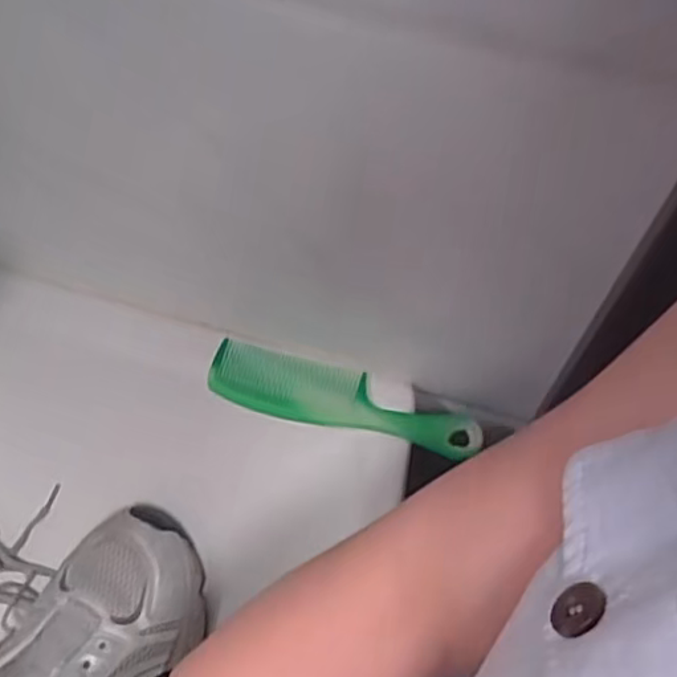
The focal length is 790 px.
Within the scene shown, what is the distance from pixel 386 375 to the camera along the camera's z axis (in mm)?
562

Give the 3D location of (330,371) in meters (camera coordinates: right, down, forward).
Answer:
(-0.006, 0.024, 0.552)

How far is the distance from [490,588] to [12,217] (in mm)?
402

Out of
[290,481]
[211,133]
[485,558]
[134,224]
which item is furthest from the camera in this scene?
[290,481]

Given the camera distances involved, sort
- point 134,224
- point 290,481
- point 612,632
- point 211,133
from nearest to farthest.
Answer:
point 612,632 → point 211,133 → point 134,224 → point 290,481

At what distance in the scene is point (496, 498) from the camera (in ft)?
1.013

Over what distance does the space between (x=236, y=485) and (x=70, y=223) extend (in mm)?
213

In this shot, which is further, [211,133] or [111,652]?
[111,652]

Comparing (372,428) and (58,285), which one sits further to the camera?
(58,285)

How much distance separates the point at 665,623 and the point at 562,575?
44 mm

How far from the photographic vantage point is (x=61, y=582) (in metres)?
0.527

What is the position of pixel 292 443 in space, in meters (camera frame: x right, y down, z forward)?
(-0.032, 0.073, 0.544)

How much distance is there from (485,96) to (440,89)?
20 mm

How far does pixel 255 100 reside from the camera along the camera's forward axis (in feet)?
1.265

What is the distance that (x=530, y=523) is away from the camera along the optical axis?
0.292 m

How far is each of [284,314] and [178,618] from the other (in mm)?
225

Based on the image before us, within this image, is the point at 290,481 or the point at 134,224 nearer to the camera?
the point at 134,224

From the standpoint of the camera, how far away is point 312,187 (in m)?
0.445

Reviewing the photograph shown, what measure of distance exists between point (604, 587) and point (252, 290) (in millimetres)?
360

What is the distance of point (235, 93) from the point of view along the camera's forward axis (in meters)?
0.383

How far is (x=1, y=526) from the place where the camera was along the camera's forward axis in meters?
0.607

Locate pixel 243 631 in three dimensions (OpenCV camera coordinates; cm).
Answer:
(-4.2, 12.9, 33.9)

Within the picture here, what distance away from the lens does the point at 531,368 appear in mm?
522
